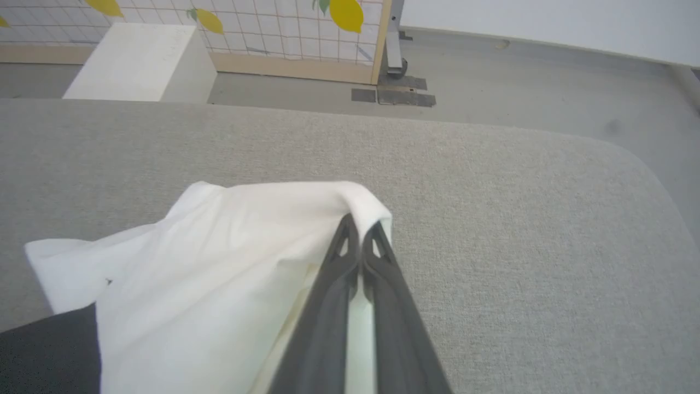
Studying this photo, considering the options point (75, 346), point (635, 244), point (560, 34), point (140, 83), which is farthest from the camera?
point (560, 34)

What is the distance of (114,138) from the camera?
10.07 inches

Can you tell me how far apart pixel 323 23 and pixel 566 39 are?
0.79 meters

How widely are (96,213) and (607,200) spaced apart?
0.48m

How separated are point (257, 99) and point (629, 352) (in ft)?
2.83

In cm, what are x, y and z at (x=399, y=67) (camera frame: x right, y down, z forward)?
(14.7, -37.5, 77.2)

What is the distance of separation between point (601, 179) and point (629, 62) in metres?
1.09

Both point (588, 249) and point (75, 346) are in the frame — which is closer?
point (75, 346)

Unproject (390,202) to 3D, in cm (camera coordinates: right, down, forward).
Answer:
(3.7, 0.5, 23.9)

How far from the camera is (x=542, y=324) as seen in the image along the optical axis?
0.20 meters

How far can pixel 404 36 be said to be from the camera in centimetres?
91.7

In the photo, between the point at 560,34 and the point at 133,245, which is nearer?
the point at 133,245

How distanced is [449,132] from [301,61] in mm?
612

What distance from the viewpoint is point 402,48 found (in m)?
0.92

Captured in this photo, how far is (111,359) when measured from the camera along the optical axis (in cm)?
14.6

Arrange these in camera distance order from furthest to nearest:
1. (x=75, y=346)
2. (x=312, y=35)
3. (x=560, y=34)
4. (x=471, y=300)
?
(x=560, y=34) > (x=312, y=35) > (x=471, y=300) > (x=75, y=346)

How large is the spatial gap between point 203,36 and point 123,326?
781mm

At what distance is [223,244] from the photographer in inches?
6.88

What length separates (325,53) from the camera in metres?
0.73

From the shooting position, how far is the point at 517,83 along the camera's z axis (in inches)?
34.67

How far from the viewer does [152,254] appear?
17.3 cm

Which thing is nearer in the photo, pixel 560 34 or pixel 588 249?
pixel 588 249

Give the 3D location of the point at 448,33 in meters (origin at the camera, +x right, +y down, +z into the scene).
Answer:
(0.327, -0.535, 0.865)
